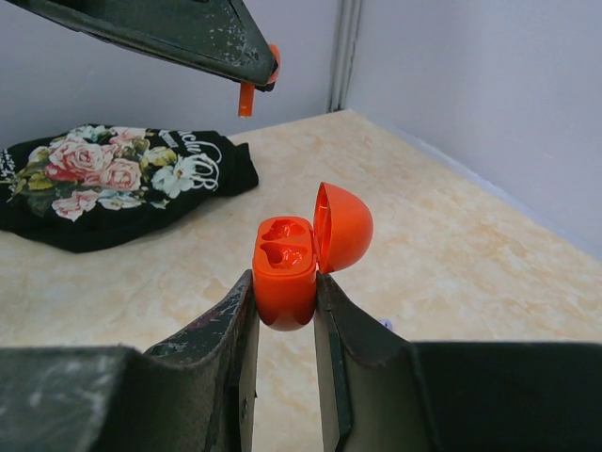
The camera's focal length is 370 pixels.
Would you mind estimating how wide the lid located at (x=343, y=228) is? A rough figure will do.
I'd estimate 2 centimeters.
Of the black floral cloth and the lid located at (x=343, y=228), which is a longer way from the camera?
That's the black floral cloth.
